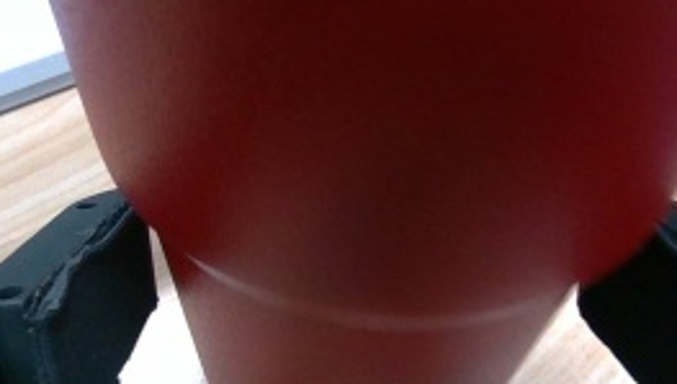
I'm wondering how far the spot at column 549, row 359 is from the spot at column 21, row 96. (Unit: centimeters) 18.4 centimeters
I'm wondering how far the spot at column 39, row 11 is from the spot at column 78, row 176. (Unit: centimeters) 9.3 centimeters
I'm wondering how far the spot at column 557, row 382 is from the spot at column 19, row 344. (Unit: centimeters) 11.4 centimeters
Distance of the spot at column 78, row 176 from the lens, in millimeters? 169 millimeters
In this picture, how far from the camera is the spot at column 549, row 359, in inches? 5.3 inches
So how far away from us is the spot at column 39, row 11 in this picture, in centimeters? 22.1 centimeters
